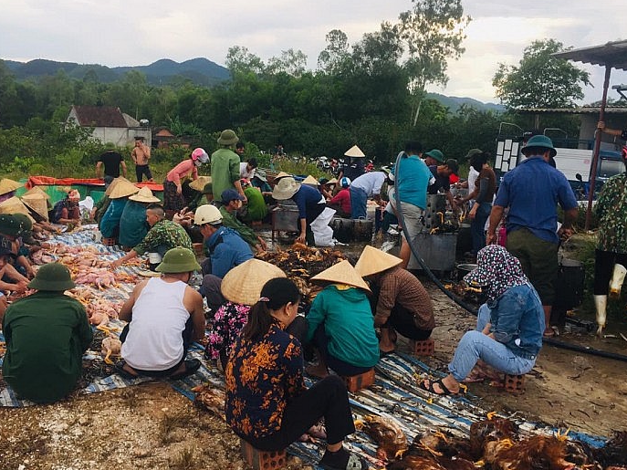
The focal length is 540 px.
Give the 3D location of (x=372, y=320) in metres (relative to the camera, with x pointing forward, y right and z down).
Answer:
(4.26, 0.47, 0.68)

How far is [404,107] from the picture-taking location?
1389 inches

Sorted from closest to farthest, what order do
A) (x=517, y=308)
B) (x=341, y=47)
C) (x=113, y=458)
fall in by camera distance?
(x=113, y=458)
(x=517, y=308)
(x=341, y=47)

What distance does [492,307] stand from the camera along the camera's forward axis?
4201 millimetres

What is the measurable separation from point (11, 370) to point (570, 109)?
71.1 ft

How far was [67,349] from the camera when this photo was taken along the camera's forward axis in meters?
3.75

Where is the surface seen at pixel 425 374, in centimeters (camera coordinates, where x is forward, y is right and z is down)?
(464, 96, 120)

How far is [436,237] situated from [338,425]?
4597 millimetres

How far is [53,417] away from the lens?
3721mm

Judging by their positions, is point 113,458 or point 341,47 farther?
point 341,47

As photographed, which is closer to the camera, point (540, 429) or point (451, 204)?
point (540, 429)

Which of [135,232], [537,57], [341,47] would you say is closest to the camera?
[135,232]

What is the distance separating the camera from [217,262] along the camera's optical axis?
18.1 feet

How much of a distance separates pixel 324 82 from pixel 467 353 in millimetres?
34808

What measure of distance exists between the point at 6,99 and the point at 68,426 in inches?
2656

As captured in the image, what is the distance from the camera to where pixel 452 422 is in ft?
12.7

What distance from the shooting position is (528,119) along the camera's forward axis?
26.6m

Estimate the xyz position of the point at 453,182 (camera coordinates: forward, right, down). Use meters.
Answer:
(11.00, 2.84, -1.06)

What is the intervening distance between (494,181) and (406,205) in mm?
1371

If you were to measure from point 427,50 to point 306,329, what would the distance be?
3466 cm

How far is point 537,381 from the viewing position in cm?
466

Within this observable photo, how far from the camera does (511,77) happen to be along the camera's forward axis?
35.1 metres
